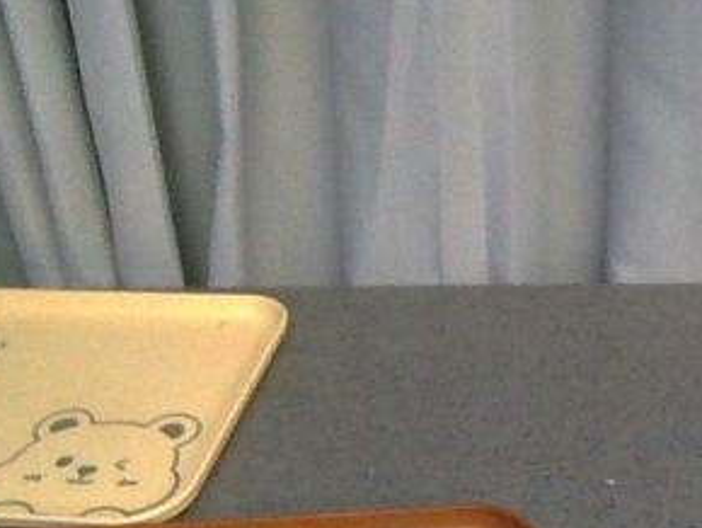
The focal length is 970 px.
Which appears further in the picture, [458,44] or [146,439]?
[458,44]

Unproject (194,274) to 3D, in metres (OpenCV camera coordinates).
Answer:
(-0.111, 0.010, 0.736)

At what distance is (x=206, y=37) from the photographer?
64.1 cm

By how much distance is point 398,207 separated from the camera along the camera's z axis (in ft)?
2.158

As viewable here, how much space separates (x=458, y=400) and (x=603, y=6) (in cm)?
25.6

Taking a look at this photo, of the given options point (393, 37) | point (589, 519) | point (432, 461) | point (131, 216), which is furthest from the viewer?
point (131, 216)

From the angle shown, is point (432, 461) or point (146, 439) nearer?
point (432, 461)

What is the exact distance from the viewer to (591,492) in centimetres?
46.6

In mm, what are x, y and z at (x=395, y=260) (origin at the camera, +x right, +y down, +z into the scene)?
(32, -2, 682)

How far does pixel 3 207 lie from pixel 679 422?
481 millimetres

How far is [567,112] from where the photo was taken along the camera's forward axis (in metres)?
0.636

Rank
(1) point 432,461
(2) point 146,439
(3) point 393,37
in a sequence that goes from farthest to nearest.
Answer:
(3) point 393,37, (2) point 146,439, (1) point 432,461

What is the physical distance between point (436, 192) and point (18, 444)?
297 mm

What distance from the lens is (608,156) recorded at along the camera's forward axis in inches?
24.90

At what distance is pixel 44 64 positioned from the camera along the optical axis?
65.4cm

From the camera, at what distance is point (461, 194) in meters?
0.648

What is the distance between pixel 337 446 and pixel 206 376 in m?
0.115

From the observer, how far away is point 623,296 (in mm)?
648

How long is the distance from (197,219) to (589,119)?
0.923 ft

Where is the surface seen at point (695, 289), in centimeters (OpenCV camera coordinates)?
(23.9, 1.6, 64.8)

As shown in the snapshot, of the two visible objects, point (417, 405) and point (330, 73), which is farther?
point (330, 73)

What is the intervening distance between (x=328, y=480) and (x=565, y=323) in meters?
0.211

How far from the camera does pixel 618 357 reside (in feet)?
1.907
